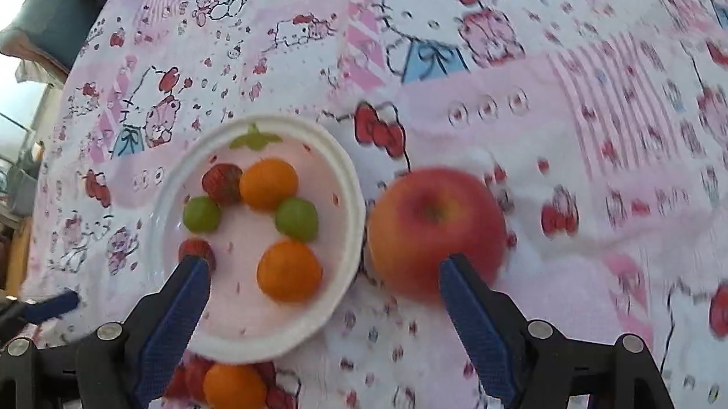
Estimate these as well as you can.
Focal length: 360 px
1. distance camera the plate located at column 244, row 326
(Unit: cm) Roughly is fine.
Around 24 cm
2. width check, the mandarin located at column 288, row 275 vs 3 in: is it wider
No
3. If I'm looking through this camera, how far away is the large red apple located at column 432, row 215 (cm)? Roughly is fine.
Around 17 cm
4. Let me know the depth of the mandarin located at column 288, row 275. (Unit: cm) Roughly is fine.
Around 22 cm
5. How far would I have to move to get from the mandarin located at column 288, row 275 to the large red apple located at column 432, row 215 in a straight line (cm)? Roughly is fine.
Around 10 cm
